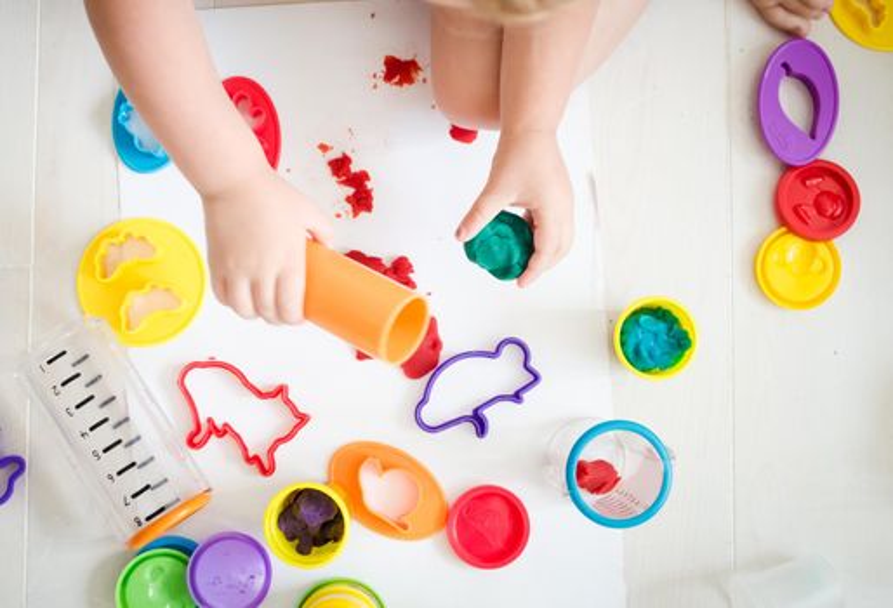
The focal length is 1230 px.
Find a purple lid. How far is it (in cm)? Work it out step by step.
Location: (819, 89)
Edge pixels: (794, 164), (801, 39)
Size in the image = sqrt((801 - 794)**2 + (164 - 39)**2) = 125 px
Actual size ~ 7.8 cm
Distance from the camera = focal length * actual size / size in the image = 1230 * 7.8 / 125 = 76.8 cm
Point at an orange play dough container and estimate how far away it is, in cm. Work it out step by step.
Location: (363, 306)
Edge pixels: (308, 268), (421, 343)
Size in the image = sqrt((421 - 308)**2 + (343 - 268)**2) = 136 px
Actual size ~ 6.8 cm
Distance from the camera = focal length * actual size / size in the image = 1230 * 6.8 / 136 = 61.5 cm
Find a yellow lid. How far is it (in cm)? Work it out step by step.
Location: (141, 280)
Edge pixels: (92, 240), (191, 318)
Size in the image = sqrt((191 - 92)**2 + (318 - 240)**2) = 126 px
Actual size ~ 7.8 cm
Distance from the camera = focal length * actual size / size in the image = 1230 * 7.8 / 126 = 76.1 cm
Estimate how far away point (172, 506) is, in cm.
75.5
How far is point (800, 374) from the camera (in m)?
0.77
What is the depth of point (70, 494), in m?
0.77
